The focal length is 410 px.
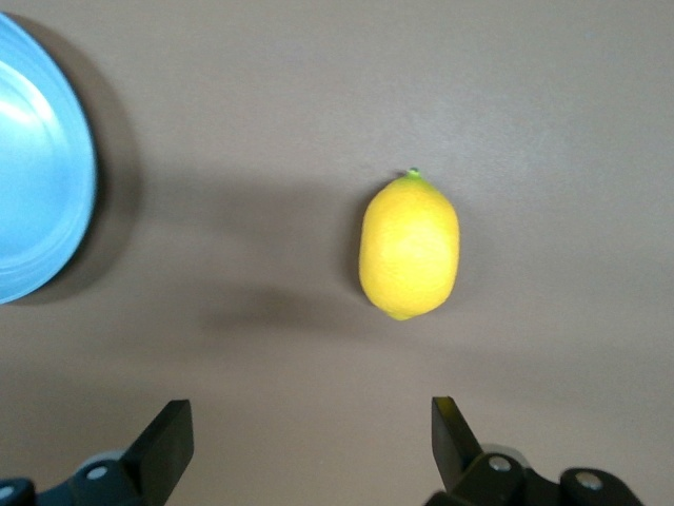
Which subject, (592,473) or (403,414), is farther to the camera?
(403,414)

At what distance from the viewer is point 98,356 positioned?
1.007 feet

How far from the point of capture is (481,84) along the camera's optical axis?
26.2 cm

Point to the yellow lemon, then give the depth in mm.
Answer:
(409, 247), 225 mm

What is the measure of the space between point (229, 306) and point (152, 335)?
64mm

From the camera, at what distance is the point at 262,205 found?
0.281 metres

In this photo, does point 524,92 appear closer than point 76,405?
Yes

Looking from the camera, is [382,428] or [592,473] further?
[382,428]

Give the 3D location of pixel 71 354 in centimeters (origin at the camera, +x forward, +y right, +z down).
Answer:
(30.7, -20.4, 7.6)

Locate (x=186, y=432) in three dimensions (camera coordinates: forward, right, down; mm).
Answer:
(144, -54, 64)

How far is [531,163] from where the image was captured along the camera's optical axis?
0.271 m

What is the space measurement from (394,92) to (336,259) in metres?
0.118

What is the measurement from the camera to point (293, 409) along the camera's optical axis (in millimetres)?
312

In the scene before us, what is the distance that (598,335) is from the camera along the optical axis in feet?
0.964

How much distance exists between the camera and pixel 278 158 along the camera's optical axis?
27.4 centimetres

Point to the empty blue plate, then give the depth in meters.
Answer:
(37, 158), 0.271 meters

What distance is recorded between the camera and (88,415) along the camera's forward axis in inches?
12.50

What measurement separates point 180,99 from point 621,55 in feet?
0.937

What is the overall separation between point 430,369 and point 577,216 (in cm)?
14.9
